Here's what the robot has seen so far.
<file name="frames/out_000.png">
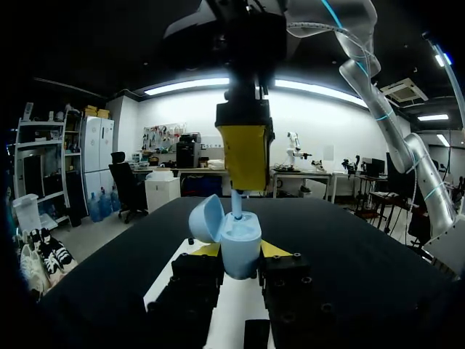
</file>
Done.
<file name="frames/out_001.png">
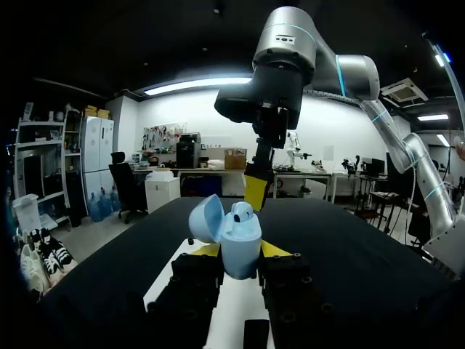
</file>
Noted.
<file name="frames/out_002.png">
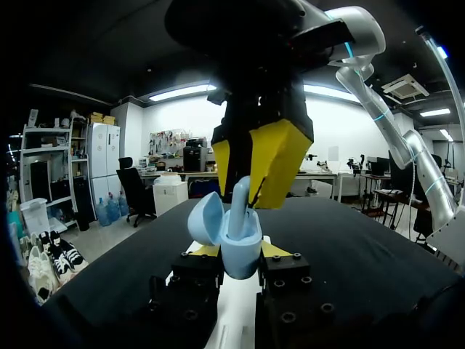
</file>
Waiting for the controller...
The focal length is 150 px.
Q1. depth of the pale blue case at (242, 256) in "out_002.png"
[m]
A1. 0.08

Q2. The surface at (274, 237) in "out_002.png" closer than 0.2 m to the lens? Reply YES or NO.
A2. NO

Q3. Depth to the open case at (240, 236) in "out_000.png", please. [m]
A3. 0.09

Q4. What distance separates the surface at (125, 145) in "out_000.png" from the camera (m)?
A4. 2.73

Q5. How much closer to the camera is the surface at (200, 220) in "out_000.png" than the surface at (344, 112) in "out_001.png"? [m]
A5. 2.64

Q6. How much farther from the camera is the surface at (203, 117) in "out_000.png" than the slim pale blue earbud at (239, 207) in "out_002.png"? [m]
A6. 2.82

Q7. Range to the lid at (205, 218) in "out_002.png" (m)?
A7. 0.09

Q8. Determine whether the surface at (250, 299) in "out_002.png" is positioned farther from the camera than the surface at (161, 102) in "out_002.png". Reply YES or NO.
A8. NO

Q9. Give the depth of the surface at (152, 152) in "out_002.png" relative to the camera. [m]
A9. 3.20

